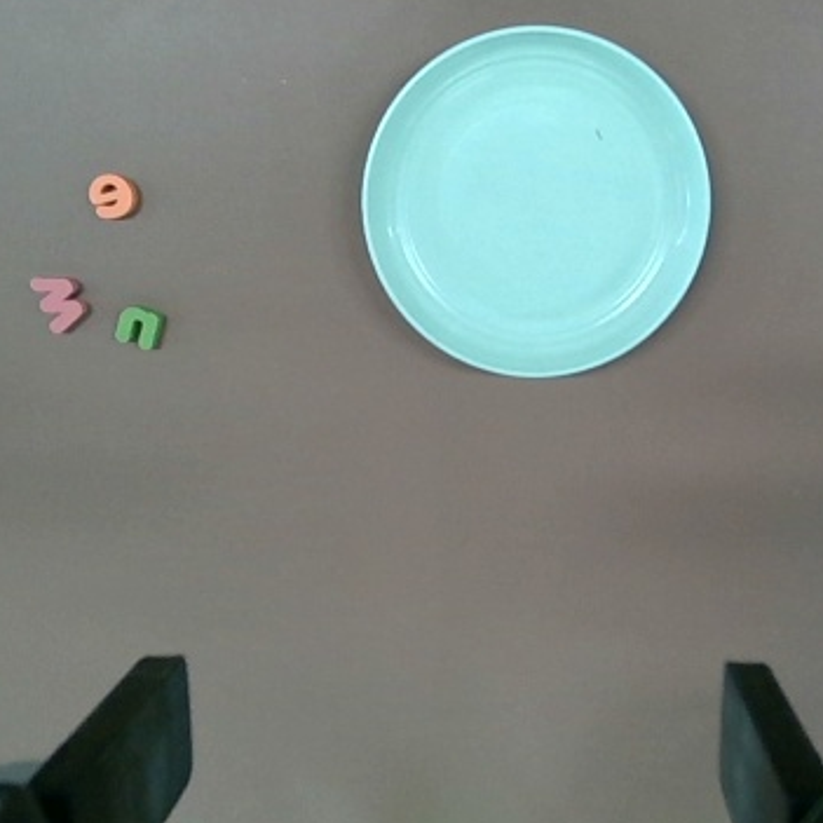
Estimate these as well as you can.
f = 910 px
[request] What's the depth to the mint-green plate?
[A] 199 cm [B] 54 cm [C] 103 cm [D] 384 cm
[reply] B
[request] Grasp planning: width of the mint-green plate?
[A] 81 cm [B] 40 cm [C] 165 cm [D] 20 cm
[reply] D
